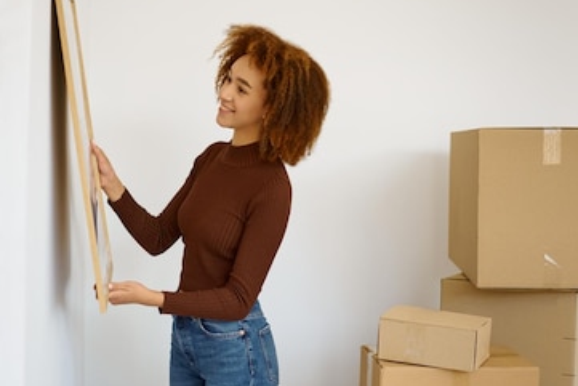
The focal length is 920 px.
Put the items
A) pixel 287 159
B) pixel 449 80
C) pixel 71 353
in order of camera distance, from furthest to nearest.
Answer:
pixel 449 80 → pixel 71 353 → pixel 287 159

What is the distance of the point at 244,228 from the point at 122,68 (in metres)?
0.91

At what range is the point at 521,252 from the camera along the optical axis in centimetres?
222

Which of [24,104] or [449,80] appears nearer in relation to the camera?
[24,104]

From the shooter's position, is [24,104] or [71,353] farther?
[71,353]

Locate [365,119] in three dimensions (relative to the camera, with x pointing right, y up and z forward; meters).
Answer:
(0.23, 0.22, 2.78)

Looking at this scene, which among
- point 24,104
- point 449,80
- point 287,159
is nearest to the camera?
point 24,104

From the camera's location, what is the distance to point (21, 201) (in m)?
1.60

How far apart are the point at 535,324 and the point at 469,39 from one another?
93cm

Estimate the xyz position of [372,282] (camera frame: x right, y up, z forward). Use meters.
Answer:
(0.25, -0.27, 2.82)

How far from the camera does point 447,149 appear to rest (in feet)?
9.24

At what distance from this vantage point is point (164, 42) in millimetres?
2689

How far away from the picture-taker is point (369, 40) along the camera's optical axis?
2759mm

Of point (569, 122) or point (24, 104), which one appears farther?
point (569, 122)

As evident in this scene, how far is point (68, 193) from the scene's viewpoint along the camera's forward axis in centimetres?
215

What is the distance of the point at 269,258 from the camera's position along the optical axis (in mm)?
1963

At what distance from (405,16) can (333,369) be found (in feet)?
3.57

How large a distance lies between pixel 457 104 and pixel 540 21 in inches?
14.4

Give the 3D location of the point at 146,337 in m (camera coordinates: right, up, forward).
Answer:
(-0.42, -0.43, 2.74)

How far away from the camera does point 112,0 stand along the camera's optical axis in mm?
2662

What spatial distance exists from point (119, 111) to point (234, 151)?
0.74 m

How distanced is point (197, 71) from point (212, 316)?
1016mm

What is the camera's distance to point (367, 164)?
2788mm
